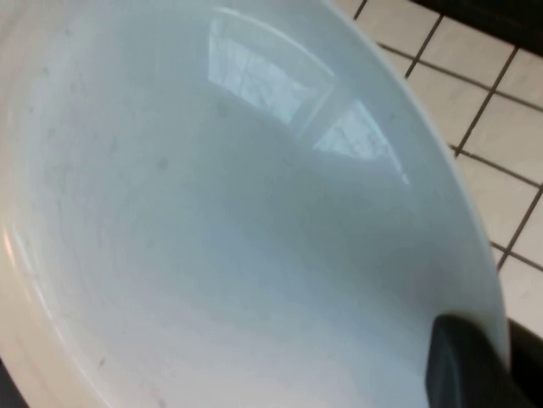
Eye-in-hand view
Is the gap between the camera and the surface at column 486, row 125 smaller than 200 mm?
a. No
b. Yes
a

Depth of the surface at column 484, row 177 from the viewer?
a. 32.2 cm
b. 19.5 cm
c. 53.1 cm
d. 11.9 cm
a

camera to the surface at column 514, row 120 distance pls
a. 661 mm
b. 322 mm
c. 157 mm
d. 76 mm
b

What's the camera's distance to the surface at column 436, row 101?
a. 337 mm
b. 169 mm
a

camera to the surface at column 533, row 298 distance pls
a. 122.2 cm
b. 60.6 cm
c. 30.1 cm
c

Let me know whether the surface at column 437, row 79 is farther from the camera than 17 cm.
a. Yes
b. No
a

